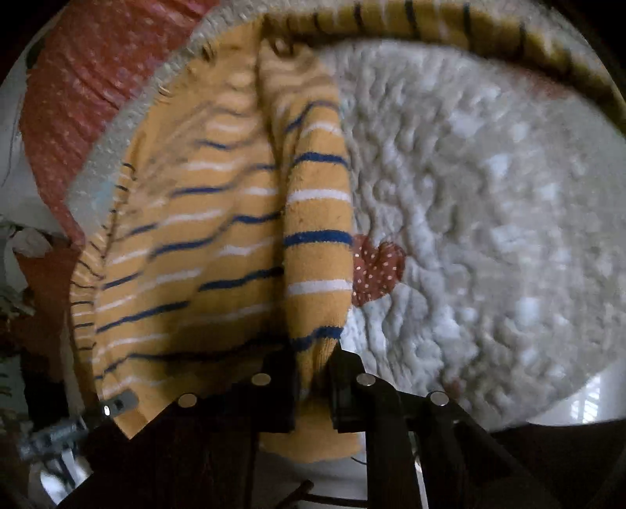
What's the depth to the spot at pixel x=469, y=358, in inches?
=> 3.9 inches.
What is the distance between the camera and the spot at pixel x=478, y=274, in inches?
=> 3.7 inches.
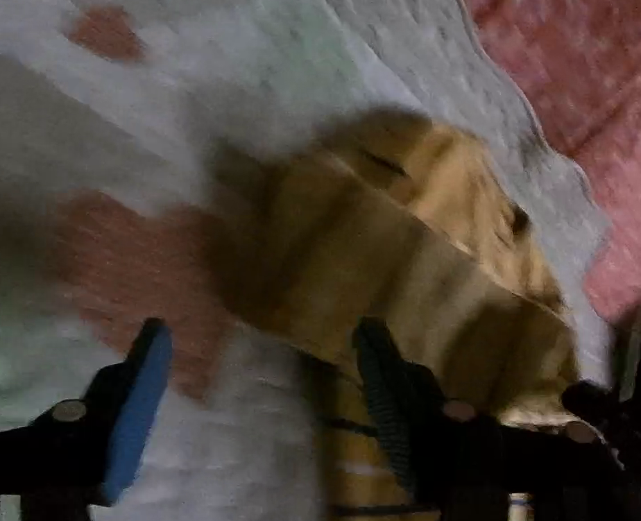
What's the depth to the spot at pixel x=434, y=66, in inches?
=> 13.1 inches.
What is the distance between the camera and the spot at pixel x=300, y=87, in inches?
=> 10.9 inches.
